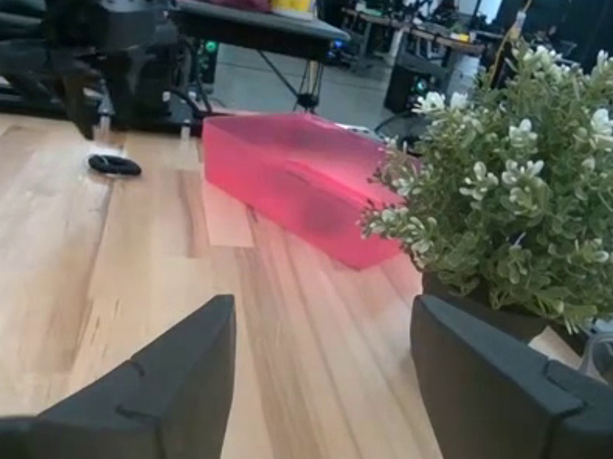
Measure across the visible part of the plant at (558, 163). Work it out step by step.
Physical size ≈ 13.0 cm
Endpoints: (524, 307), (581, 72)
Apparent size = sqrt((581 - 524)^2 + (307 - 72)^2) = 242 px
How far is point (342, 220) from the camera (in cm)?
46.1
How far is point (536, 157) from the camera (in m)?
0.251
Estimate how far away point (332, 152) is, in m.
0.683
